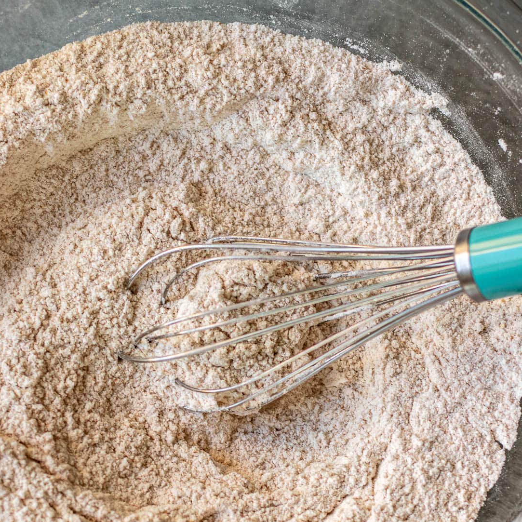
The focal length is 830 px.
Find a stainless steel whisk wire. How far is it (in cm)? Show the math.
Location: (371, 285)
Edge pixels: (119, 355), (457, 274)
Size in the image = sqrt((457 - 119)^2 + (355 - 274)^2) = 348 px
True size ≈ 13.0 cm
Distance = focal length * true size / size in the image = 830 * 13.0 / 348 = 31.0 cm
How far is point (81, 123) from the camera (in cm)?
31.3
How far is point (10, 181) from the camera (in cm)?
31.7
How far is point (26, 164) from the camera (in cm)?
31.7
